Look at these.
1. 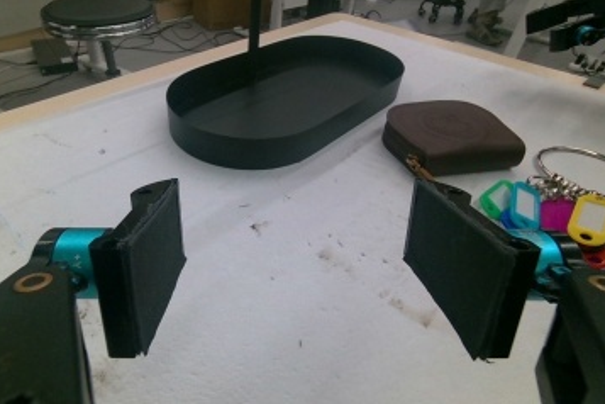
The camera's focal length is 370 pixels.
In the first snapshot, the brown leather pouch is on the right.
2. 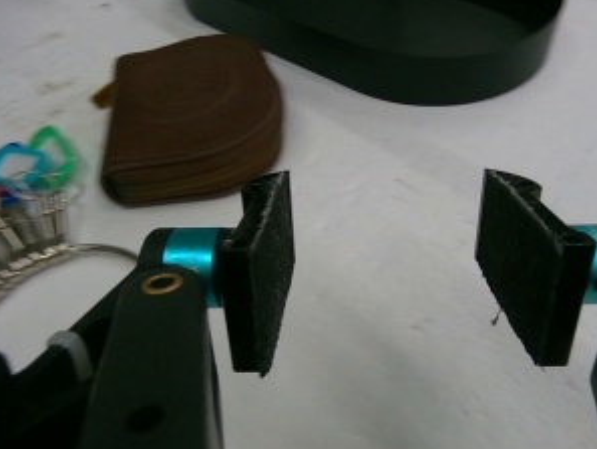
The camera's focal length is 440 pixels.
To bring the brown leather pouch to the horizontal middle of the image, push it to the right.
